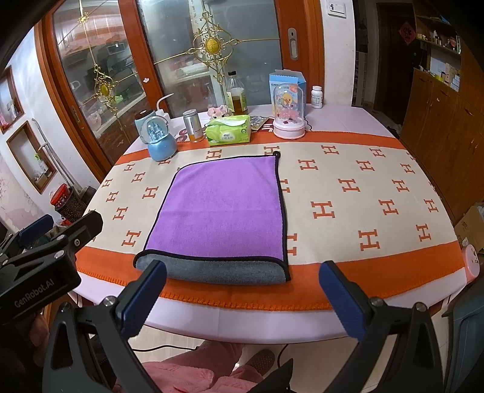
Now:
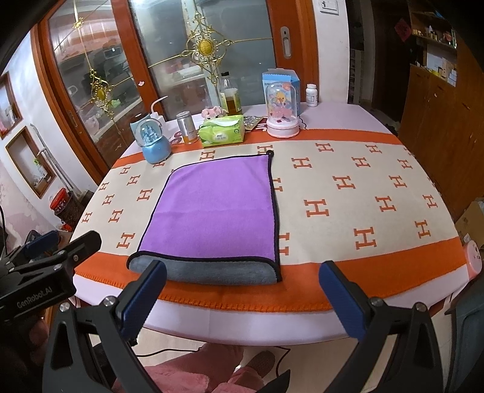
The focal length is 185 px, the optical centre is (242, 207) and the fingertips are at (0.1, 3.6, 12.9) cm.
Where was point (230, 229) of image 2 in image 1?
[237, 229]
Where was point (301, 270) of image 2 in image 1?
[308, 270]
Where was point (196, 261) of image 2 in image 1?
[206, 260]
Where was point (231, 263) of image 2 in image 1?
[241, 263]
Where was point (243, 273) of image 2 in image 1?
[252, 272]
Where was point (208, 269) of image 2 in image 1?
[217, 268]
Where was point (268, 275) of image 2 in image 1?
[277, 274]
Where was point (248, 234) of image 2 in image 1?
[253, 234]
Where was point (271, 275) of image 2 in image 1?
[280, 274]
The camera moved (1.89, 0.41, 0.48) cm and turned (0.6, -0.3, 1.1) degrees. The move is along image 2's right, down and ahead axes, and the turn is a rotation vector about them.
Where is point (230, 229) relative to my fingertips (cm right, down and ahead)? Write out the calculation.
Match in image 1: (237, 229)
Lens distortion: small
Corrected for the turn = (237, 229) rotated by (-0.6, 0.3, -1.1) degrees = (238, 231)
Disparity in x = 238 - 230 = 8 px, too small to triangulate
Estimated depth ≈ 35.5 cm
Right of the camera = (x - centre x) × depth / focal length = (230 - 242) × 35.5 / 185 = -2.3 cm
Down from the camera = (y - centre y) × depth / focal length = (229 - 207) × 35.5 / 185 = 4.2 cm
From the fingertips = (right, down, depth) - fingertips = (-2.3, 4.2, 35.5) - (0.1, 3.6, 12.9) = (-2.4, 0.6, 22.6) cm
Would the fingertips close on that exact spot? no
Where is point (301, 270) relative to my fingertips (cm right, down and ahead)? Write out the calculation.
Match in image 1: (308, 270)
Lens distortion: too large to triangulate
Estimated depth ≈ 28.5 cm
Right of the camera ≈ 9.7 cm
Down from the camera ≈ 10.4 cm
From the fingertips = (right, down, depth) - fingertips = (9.7, 10.4, 28.5) - (0.1, 3.6, 12.9) = (9.6, 6.8, 15.6) cm
Would the fingertips close on that exact spot? no
